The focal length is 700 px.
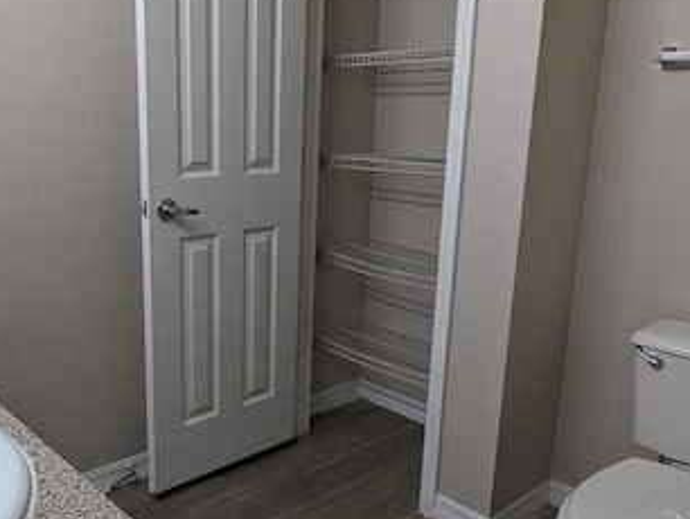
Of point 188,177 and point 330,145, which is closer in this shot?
point 188,177

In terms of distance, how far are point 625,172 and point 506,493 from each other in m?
0.96

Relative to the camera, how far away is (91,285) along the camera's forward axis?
6.48ft

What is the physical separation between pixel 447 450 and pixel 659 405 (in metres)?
0.58

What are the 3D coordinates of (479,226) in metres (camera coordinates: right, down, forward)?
(0.35, -0.08, 1.92)

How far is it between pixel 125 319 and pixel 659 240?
1526 millimetres

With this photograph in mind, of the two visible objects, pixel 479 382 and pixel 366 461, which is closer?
pixel 479 382

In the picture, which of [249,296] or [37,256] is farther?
[249,296]

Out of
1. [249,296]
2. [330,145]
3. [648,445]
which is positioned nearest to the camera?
[648,445]

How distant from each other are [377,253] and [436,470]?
956 millimetres

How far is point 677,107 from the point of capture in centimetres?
191

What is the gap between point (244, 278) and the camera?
224cm

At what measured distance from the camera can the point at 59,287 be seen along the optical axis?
6.25 feet

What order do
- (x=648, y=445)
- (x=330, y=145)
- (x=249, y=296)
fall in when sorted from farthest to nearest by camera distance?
(x=330, y=145)
(x=249, y=296)
(x=648, y=445)

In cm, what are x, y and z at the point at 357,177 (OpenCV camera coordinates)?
(4, -32, 280)

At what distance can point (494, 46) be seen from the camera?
5.97ft

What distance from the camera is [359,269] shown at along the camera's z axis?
8.14 ft

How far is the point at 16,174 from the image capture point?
1.77 metres

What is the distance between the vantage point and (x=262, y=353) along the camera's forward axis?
92.7 inches

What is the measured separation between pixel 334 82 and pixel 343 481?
143 centimetres

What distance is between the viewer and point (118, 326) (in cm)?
207

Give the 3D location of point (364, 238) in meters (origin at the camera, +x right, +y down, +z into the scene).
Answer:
(0.06, -0.09, 2.89)

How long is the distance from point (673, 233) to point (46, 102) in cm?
169
